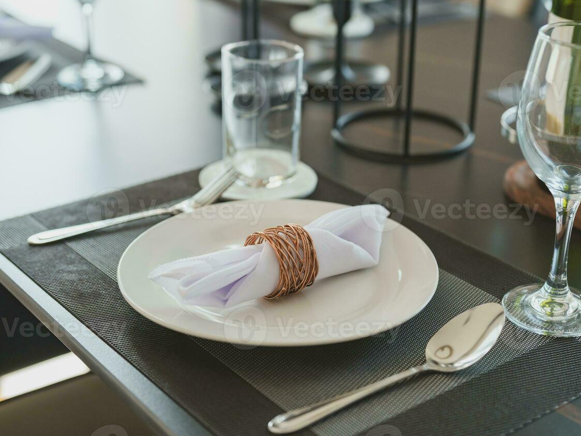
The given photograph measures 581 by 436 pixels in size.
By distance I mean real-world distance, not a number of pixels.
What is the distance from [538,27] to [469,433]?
1112mm

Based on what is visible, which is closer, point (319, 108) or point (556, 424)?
point (556, 424)

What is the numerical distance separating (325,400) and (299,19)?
1091mm

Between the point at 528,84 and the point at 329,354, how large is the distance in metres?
0.24

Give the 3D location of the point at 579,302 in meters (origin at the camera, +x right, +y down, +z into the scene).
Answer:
(0.24, 0.07, 0.63)

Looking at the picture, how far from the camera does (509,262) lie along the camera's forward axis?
71cm

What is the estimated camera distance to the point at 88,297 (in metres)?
0.63

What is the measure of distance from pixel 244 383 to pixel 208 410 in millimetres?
35

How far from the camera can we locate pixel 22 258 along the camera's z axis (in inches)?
27.3

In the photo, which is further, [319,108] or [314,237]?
[319,108]

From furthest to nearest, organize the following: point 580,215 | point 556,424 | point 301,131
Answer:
1. point 301,131
2. point 580,215
3. point 556,424

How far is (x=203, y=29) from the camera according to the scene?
1.46 metres

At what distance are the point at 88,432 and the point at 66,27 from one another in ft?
3.22

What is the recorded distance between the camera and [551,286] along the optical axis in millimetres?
623

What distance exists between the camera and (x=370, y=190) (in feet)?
2.83

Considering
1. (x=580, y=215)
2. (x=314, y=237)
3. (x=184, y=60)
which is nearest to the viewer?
(x=314, y=237)

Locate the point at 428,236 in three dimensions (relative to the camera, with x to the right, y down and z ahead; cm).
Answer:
(13, 2, 75)

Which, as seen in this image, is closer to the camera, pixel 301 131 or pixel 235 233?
pixel 235 233

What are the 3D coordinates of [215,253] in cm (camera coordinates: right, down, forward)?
(-6, 3, 58)

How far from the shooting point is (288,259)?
0.58 metres

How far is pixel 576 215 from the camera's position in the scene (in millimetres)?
765

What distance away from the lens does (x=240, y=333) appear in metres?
0.53

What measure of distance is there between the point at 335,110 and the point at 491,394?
0.57 m
